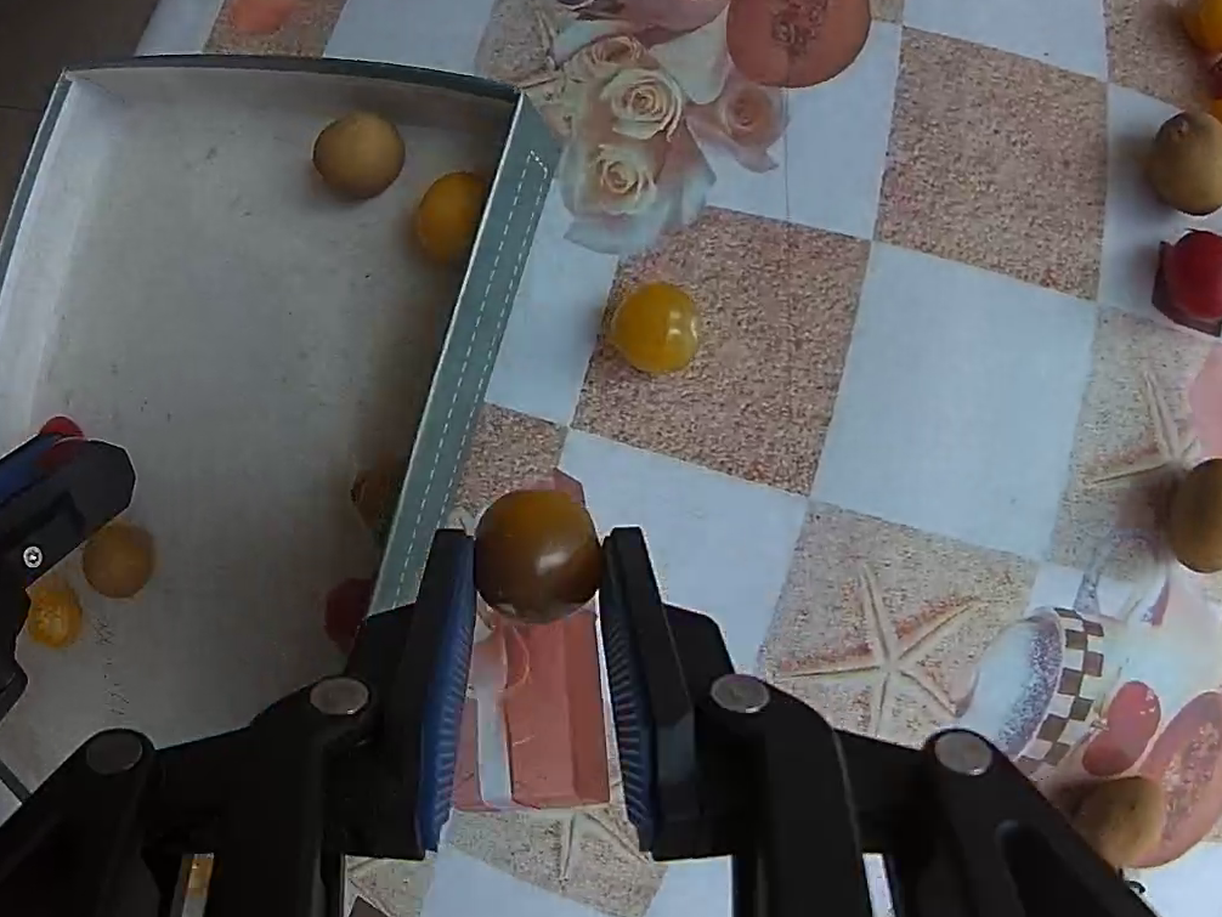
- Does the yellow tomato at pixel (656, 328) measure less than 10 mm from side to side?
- nope
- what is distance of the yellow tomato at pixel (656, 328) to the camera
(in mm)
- 173 mm
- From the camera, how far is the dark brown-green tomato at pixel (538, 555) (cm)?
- 11.4 cm
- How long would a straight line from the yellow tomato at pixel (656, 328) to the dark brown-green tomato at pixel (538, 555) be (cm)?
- 7.6 cm
